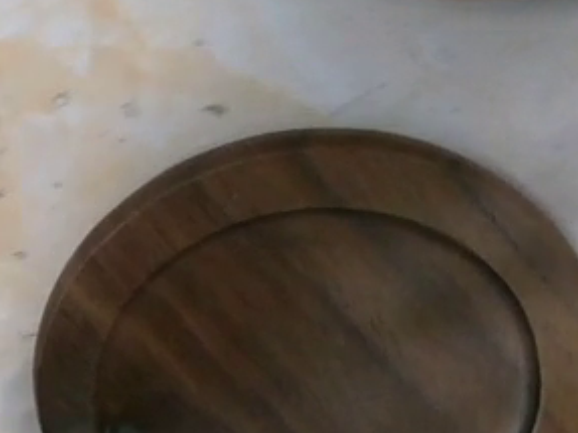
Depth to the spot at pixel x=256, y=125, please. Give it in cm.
About 13.3 centimeters.

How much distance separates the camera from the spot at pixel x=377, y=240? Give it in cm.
The camera is 13.6 centimeters from the spot at pixel x=377, y=240.

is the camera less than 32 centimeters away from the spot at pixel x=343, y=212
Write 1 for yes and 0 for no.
1

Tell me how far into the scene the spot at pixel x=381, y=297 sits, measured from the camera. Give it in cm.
The spot at pixel x=381, y=297 sits about 13.9 centimeters away.

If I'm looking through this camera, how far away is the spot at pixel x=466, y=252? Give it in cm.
Somewhere near 13.8 centimeters.

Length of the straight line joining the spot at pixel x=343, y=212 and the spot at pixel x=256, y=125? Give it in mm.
My estimate is 18 millimeters.

